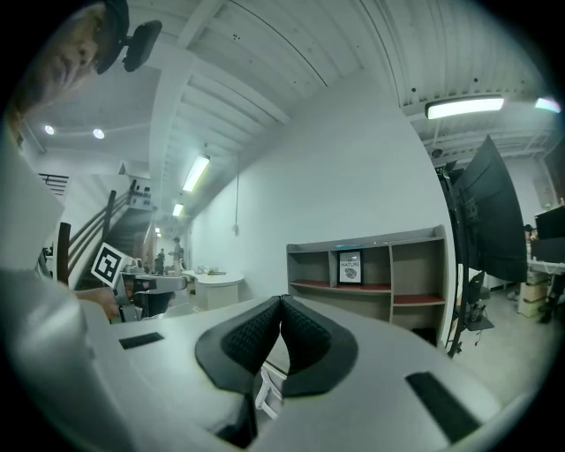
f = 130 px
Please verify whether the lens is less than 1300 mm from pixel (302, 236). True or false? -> True.
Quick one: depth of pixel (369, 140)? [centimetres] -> 69.6 cm.
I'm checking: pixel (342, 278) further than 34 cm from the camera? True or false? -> True.
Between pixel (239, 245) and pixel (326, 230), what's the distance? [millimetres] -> 1163 mm.
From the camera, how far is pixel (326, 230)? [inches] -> 34.7 in.
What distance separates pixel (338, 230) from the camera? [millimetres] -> 822 mm.
